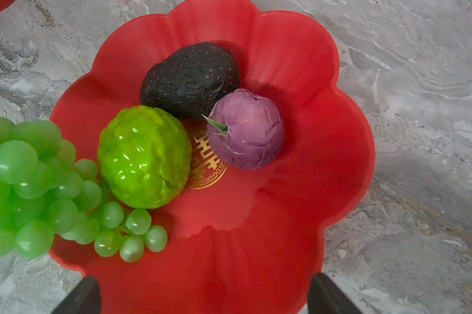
Cropping in from just one edge, from which edge, bottom or top, would the avocado survive longer than the bumpy lime-green fruit seen at <142, 154>?

bottom

If the bumpy lime-green fruit seen at <142, 154> and the small purple fruit seen at <244, 130> traded places, would the bumpy lime-green fruit seen at <142, 154> then be on the right or left of the small purple fruit seen at <244, 130> in the photo?

right

Treating the image as a 2D array with row 0 at the bottom, is the bumpy lime-green fruit seen at <142, 154> in a higher-numbered row than the avocado?

no

